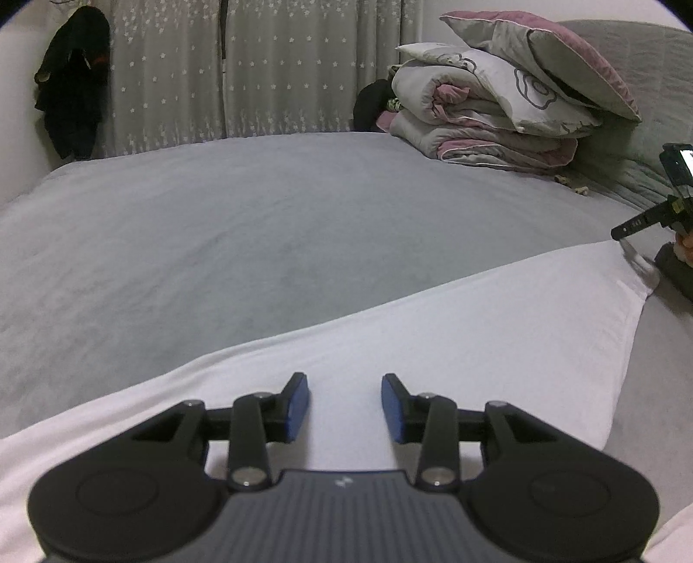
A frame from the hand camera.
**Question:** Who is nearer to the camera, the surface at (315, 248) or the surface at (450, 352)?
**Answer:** the surface at (450, 352)

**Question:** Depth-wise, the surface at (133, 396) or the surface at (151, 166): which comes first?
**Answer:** the surface at (133, 396)

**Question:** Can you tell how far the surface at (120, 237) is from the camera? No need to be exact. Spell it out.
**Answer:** thirty centimetres

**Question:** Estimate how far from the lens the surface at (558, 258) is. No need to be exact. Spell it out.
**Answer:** thirty centimetres

